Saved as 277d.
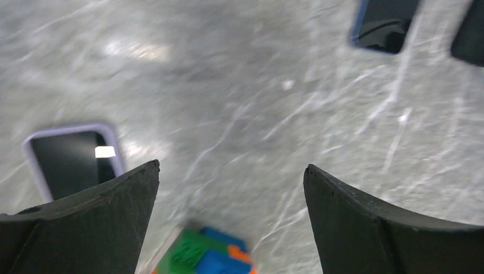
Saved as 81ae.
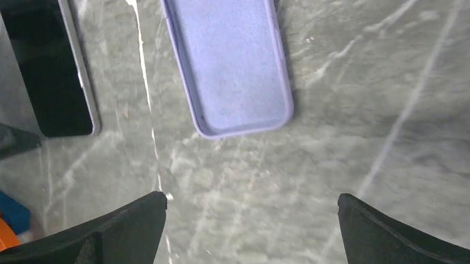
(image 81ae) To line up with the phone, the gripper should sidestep left.
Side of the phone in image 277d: left.
